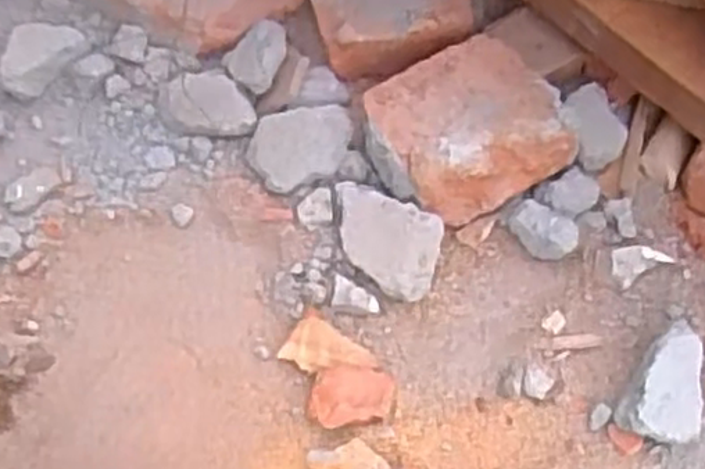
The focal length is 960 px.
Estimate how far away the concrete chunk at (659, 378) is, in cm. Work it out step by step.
Edges: (672, 323), (671, 446)
True size: about 7.4 cm
Size in the image = sqrt((672 - 671)^2 + (446 - 323)^2) = 123 px
Distance from the camera = focal length * true size / size in the image = 960 * 7.4 / 123 = 57.8 cm
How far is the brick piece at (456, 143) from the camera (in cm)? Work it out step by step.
Edges: (381, 182), (555, 89)
True size: about 12.8 cm
Size in the image = sqrt((555 - 381)^2 + (182 - 89)^2) = 197 px
Distance from the camera = focal length * true size / size in the image = 960 * 12.8 / 197 = 62.4 cm
